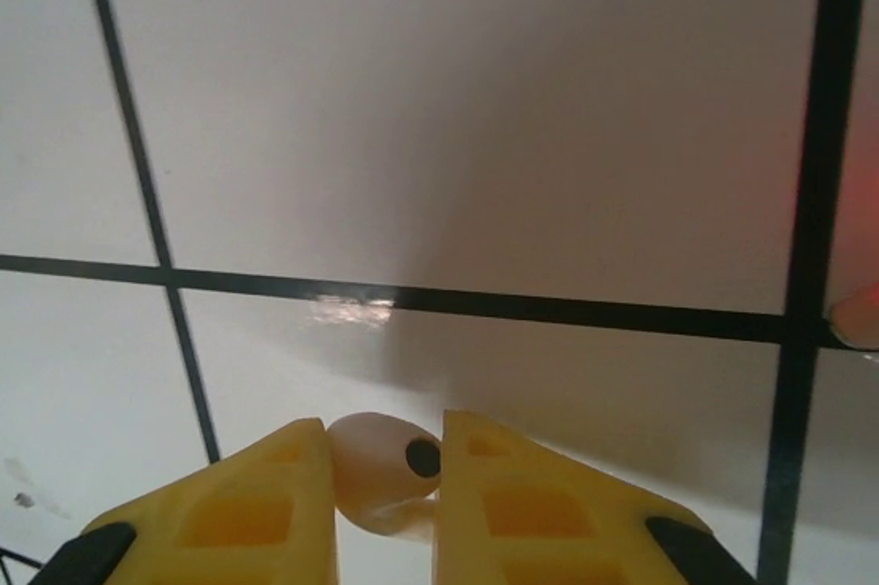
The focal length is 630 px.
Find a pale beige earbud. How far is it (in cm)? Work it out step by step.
Location: (387, 460)
Edge pixels: (373, 532), (390, 416)
Size in the image = sqrt((390 - 373)^2 + (532 - 416)^2) = 117 px
Real size ≈ 1.7 cm
Distance = focal length * real size / size in the image = 630 * 1.7 / 117 = 9.2 cm
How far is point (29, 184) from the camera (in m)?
0.125
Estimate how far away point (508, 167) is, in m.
0.084
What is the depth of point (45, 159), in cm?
12.0
